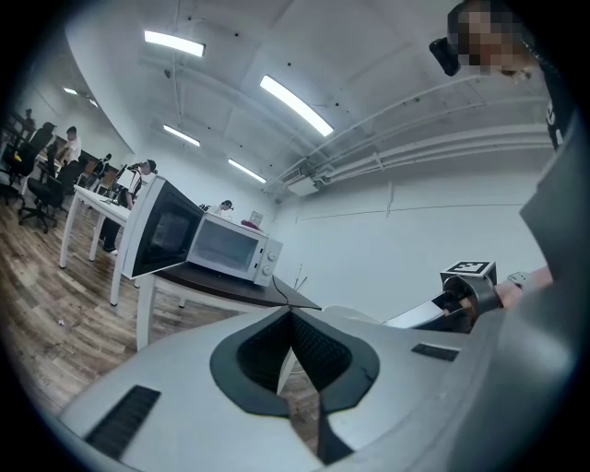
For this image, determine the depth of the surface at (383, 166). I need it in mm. Estimated at 1839 millimeters.
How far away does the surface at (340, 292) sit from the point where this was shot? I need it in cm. Depth: 202.6 centimeters.
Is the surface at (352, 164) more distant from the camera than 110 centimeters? yes
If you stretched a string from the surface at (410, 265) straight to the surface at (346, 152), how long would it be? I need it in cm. roughly 237.0 centimeters
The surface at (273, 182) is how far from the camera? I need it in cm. Roughly 420.4 centimeters from the viewpoint.
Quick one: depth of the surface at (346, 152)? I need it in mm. 2495 millimeters.
